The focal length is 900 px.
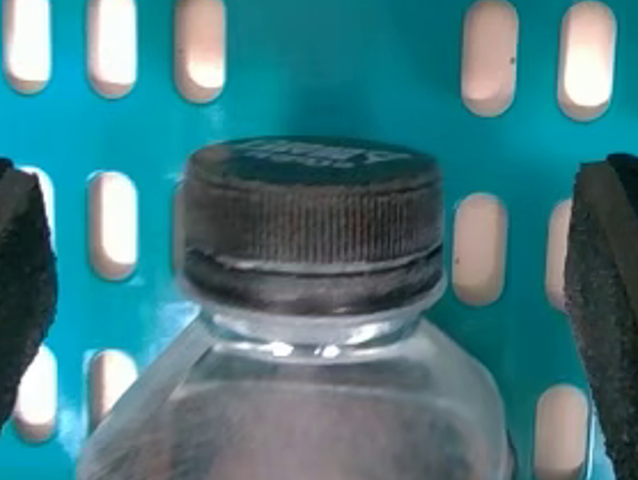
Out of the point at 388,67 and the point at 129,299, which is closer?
the point at 388,67

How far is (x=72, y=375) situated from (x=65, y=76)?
6.2cm

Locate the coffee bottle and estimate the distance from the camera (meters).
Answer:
(299, 430), 0.127 meters

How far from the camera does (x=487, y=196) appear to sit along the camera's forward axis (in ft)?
0.56

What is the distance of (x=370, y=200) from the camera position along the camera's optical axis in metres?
0.12

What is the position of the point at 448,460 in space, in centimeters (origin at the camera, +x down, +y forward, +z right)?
(3.0, 13.0, 1.8)

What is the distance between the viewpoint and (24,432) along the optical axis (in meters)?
0.20

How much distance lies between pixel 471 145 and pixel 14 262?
0.09 m

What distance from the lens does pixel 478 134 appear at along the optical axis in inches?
6.56

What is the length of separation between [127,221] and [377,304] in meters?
0.07

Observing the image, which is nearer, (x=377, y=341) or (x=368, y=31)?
(x=377, y=341)

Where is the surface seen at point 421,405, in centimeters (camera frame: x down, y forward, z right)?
(2.3, 13.3, 1.5)

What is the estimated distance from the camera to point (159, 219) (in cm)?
18.2

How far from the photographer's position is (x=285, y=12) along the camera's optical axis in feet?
0.54

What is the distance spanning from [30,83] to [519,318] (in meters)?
0.11

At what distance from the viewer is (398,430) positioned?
0.424ft

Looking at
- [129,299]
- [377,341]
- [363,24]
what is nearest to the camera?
[377,341]

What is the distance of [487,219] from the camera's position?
0.17m
